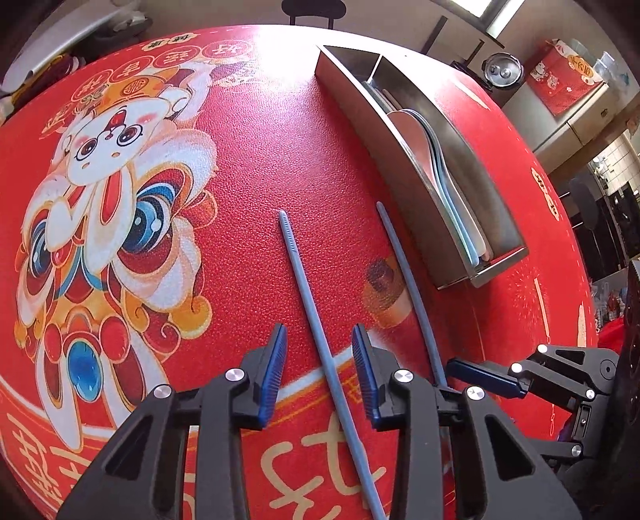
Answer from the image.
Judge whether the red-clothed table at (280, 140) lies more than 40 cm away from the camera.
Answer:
No.
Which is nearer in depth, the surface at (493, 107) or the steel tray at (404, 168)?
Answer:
The steel tray at (404, 168).
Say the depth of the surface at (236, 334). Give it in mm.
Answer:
123 mm.
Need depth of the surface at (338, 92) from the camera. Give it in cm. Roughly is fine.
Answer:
20 cm.
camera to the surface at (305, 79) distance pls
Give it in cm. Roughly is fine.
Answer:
21 cm.
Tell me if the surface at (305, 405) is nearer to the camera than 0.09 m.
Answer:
No.
